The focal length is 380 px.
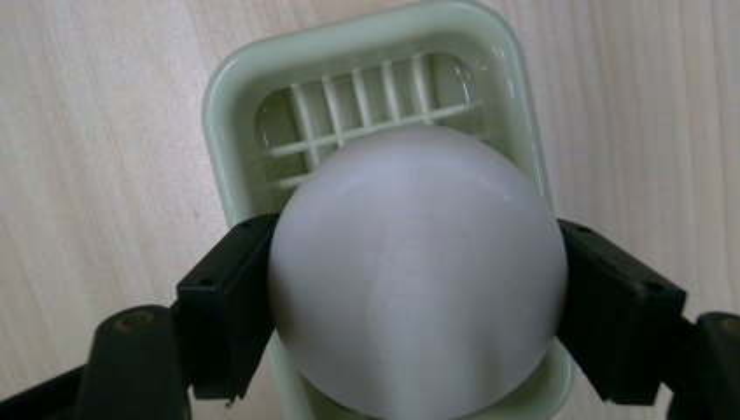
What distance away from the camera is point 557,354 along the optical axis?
0.108 metres

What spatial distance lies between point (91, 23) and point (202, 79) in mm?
39

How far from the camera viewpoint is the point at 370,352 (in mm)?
73

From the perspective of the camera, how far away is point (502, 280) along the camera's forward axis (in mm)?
71

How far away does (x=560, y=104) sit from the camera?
13.1 centimetres

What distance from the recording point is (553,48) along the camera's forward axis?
0.422ft

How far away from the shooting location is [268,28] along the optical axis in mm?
126

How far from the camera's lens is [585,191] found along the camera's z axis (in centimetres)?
13.5

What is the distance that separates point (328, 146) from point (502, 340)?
0.227ft

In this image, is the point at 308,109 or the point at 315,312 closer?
the point at 315,312

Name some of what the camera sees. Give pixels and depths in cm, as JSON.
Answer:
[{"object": "tray", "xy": [237, 97], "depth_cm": 9.6}, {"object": "white ball", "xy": [415, 273], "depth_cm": 7.0}]

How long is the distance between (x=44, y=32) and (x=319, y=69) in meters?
0.100

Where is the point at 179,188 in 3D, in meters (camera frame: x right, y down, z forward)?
(-0.066, -0.008, 0.132)

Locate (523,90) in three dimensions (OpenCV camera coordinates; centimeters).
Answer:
(3.9, -3.0, 9.6)

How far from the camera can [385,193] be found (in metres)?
0.069

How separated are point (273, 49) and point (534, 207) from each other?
2.79 inches

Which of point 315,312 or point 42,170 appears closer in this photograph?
point 315,312

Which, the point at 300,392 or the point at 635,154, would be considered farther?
the point at 635,154
